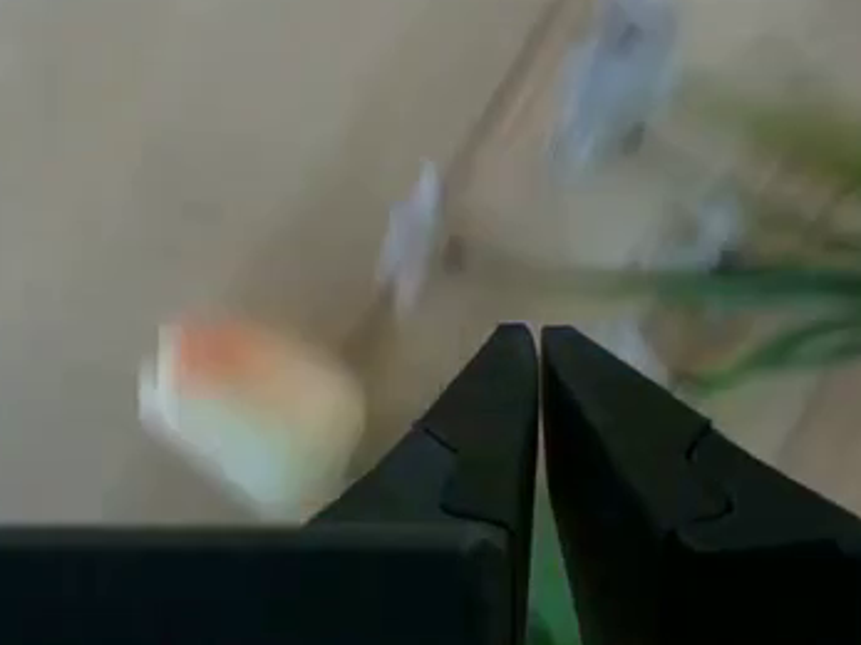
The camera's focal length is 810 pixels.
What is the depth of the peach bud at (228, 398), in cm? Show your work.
True size ≈ 4.6 cm
Edges: (149, 359), (349, 459)
Apparent size = √((349 - 149)² + (459 - 359)²) = 224 px
Distance from the camera = focal length · true size / apparent size = 810 · 4.6 / 224 = 16.6 cm
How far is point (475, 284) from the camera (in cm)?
19.5
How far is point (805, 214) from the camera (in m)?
0.200
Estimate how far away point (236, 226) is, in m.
0.194
